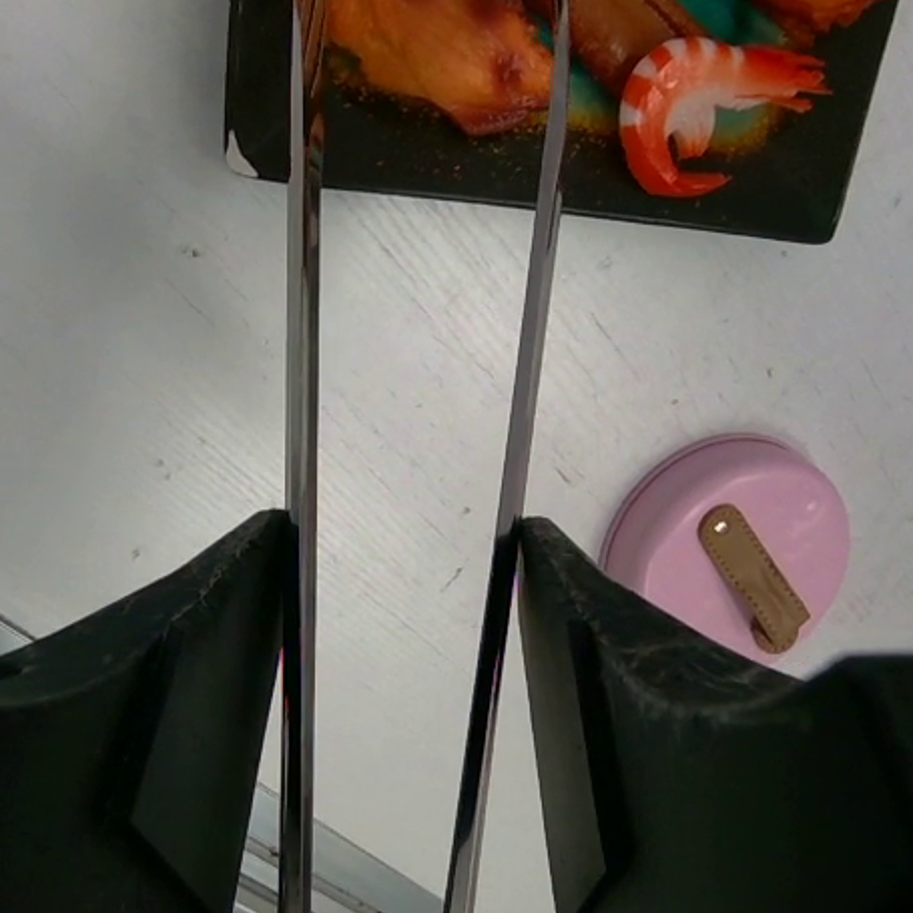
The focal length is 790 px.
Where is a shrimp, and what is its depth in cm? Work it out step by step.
Pixel: (689, 79)
Edges: (631, 168), (766, 48)
Size in the image = √((766 - 631)² + (168 - 48)²) = 181 px
Physical size ≈ 5.3 cm
Depth = focal length × physical size / size in the image = 790 × 5.3 / 181 = 23.1 cm
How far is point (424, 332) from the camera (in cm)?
27.4
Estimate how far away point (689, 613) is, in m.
0.32
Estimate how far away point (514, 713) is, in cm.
34.3
